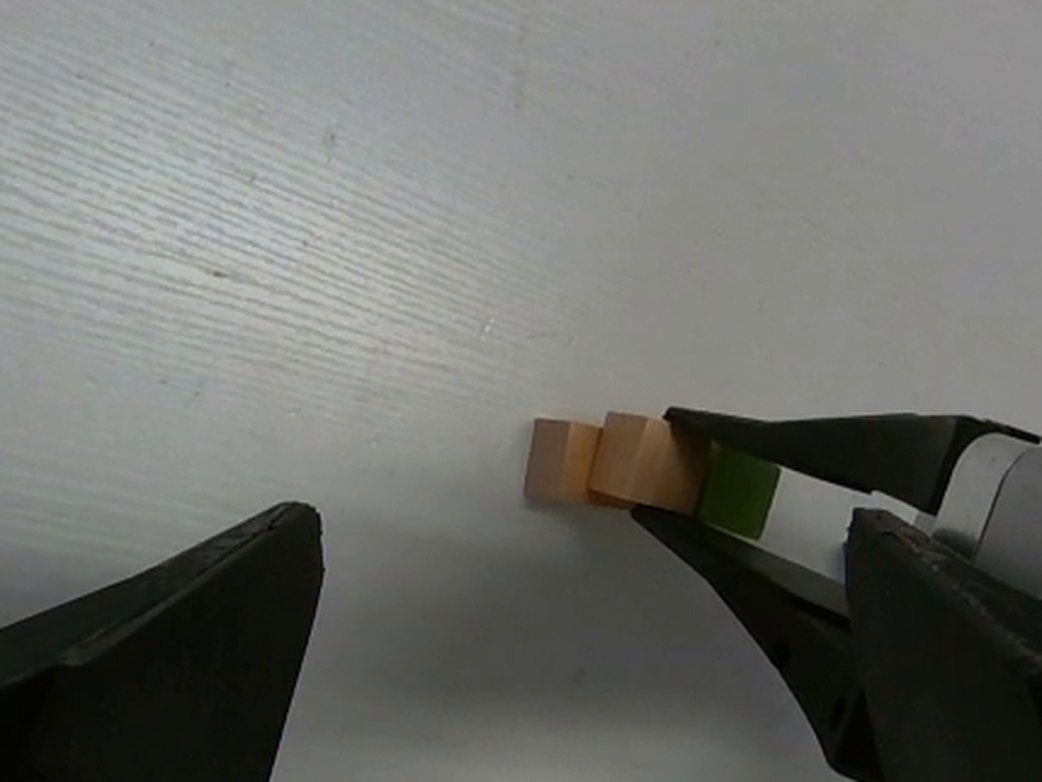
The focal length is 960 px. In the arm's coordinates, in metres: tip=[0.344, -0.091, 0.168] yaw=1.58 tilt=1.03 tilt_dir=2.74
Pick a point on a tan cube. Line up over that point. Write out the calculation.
Tan cube: at (649, 462)
Going straight down, the gripper lands at: (308, 487)
Gap right in the picture ≈ 0.084 m
Gap up in the picture ≈ 0.008 m
Picture right, in the arm's axes = (cos(yaw), sin(yaw)) = (cos(1.58), sin(1.58)) = (-0.009, 1.000)
Picture up, in the arm's axes = (-sin(yaw), cos(yaw)) = (-1.000, -0.009)
Move = gap right × picture right + gap up × picture up = 0.084 × (-0.009, 1.000) + 0.008 × (-1.000, -0.009) = (-0.009, 0.084) m
New position = tip + move = (0.344, -0.091) + (-0.009, 0.084) = (0.335, -0.007) m
Length of the move = √((-0.009)² + 0.084²) = 0.084 m
Lined up already (within 0.02 m)? 0.084 ≥ 0.02, so no
